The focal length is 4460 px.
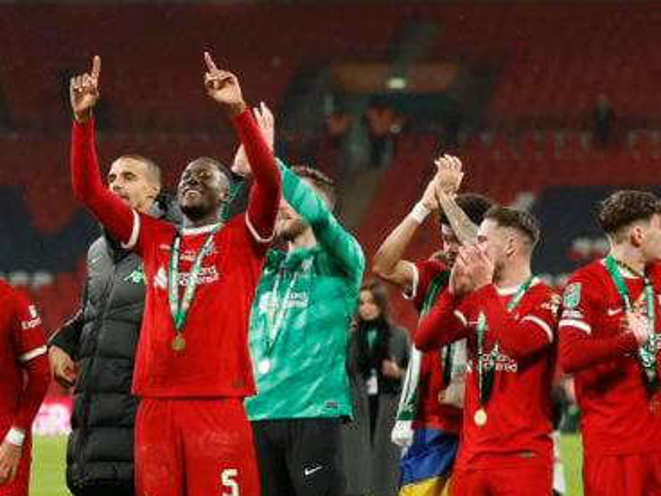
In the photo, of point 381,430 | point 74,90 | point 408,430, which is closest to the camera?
point 74,90

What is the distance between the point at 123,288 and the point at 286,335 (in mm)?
1756

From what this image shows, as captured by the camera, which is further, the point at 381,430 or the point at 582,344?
the point at 381,430

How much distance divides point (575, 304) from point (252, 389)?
1.32 metres

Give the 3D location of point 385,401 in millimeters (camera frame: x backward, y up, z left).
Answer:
(-35203, -1211, -432)

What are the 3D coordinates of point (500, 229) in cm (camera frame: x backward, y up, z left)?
(-1805, 8, -68)

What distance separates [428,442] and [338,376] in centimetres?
130

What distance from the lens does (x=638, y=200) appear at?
1776 cm

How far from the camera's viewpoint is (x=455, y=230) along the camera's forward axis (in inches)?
708

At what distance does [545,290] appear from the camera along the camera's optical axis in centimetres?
1779

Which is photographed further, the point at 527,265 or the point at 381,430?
the point at 381,430

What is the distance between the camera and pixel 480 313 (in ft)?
58.5

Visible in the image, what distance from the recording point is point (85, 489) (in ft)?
66.0

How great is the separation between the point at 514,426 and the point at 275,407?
49.3 inches

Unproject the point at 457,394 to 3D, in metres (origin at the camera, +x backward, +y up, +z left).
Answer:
(-19.00, -0.62, -0.54)

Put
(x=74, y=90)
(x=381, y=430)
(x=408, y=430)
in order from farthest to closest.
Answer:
(x=381, y=430) → (x=408, y=430) → (x=74, y=90)

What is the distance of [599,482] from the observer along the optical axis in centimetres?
1753

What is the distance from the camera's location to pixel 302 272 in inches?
747

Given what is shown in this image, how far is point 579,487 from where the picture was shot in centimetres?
5155

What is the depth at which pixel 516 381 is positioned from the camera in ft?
58.0

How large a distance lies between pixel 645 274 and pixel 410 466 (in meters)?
2.27

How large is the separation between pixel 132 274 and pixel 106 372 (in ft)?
1.55

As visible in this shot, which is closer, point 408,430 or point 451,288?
point 451,288
